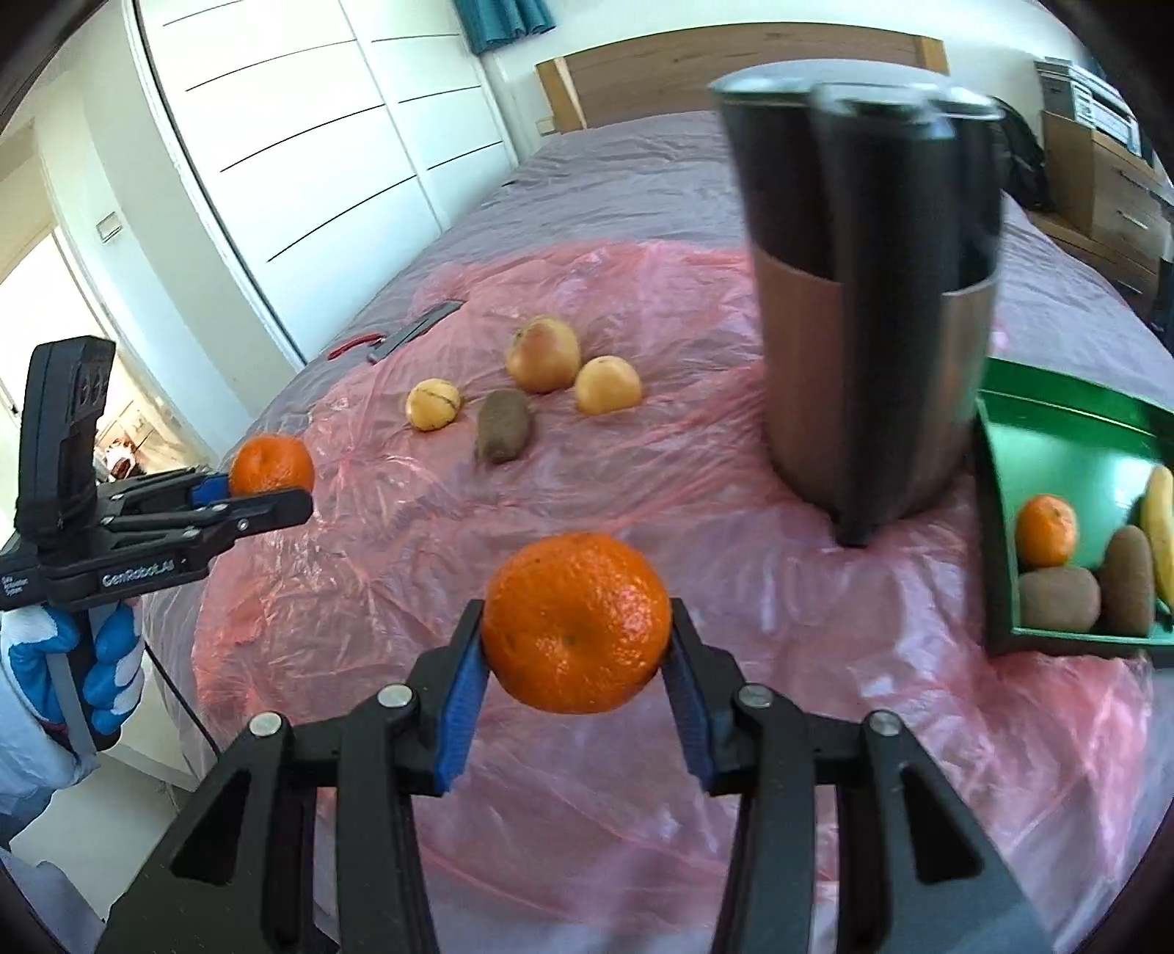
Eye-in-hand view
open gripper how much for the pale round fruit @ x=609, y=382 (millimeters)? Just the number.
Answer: 49
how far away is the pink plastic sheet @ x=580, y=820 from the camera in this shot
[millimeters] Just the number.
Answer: 158
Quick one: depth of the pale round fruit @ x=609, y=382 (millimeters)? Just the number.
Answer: 329
